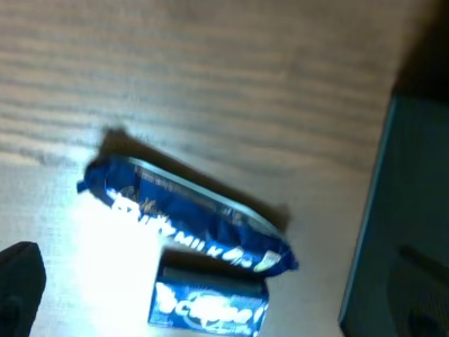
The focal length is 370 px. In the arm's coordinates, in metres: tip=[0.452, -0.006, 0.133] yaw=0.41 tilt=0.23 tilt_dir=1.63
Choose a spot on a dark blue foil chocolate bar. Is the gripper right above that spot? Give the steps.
Dark blue foil chocolate bar: at (210, 223)
Going straight down, the gripper lands at: (192, 134)
Offset right in the picture ≈ 0.010 m
Offset up in the picture ≈ -0.051 m
Picture right, in the arm's axes = (cos(yaw), sin(yaw)) = (cos(0.41), sin(0.41)) = (0.917, 0.399)
Picture up, in the arm's axes = (-sin(yaw), cos(yaw)) = (-0.399, 0.917)
Move = offset right × picture right + offset up × picture up = 0.010 × (0.917, 0.399) + (-0.051) × (-0.399, 0.917) = (0.030, -0.043) m
Target = tip + move = (0.452, -0.006) + (0.030, -0.043) = (0.482, -0.049) m
Distance to move = √(0.030² + (-0.043)²) = 0.052 m
Lined up (within 0.02 m)? 0.052 ≥ 0.02, so no
